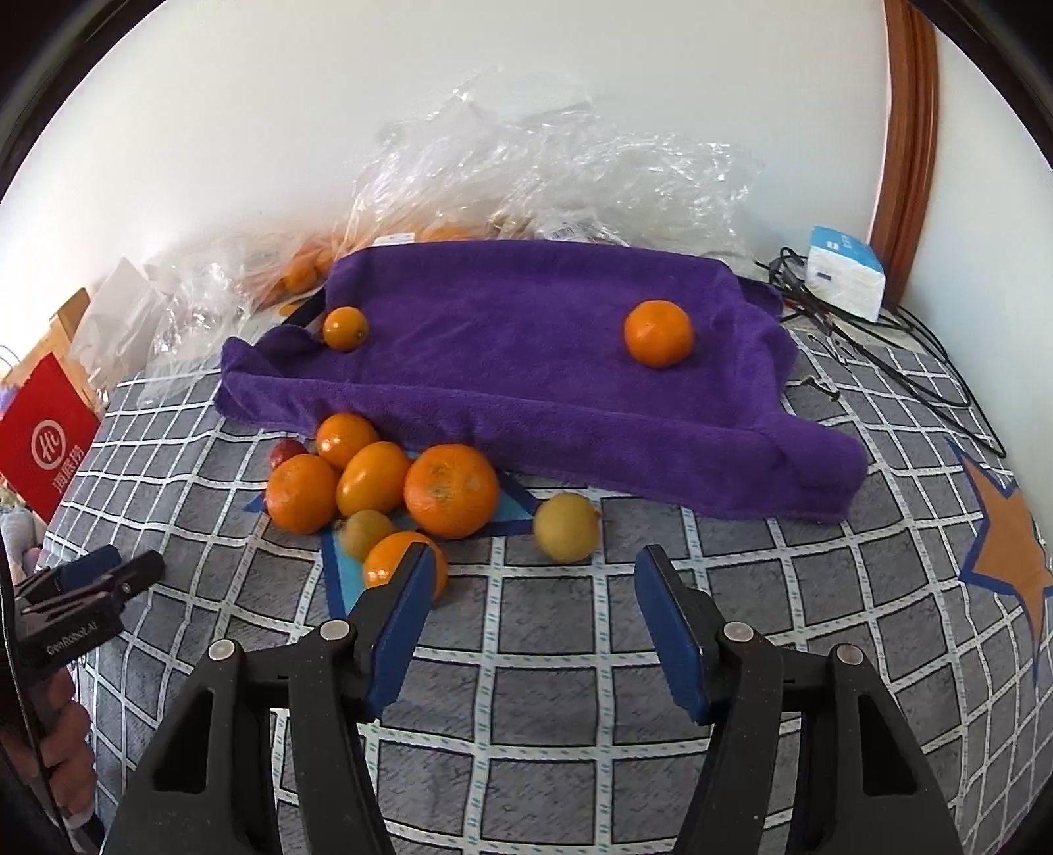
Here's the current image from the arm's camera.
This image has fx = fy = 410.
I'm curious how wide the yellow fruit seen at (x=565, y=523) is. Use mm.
Probably around 26 millimetres.
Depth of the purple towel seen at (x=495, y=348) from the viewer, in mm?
About 258 millimetres.
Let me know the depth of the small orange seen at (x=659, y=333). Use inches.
Somewhere near 8.5 inches.
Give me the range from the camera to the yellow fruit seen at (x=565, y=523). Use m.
Somewhere near 0.154 metres.
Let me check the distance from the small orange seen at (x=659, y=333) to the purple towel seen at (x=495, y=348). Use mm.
Best guess: 105 millimetres.
